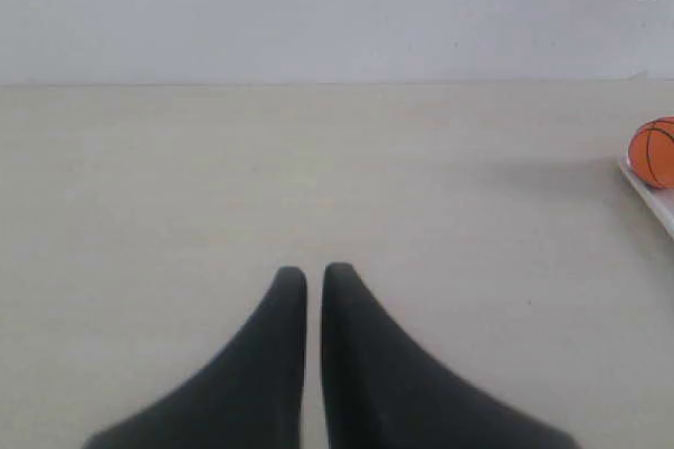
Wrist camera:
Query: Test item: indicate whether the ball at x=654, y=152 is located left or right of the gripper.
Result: Right, judging by the image.
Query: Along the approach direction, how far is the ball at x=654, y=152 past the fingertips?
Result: Something like 328 mm.
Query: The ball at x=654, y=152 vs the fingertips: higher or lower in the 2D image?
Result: The ball at x=654, y=152 is higher in the 2D image.
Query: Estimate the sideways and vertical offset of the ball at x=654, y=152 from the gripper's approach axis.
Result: It's 273 mm right and 63 mm down in the gripper's frame.
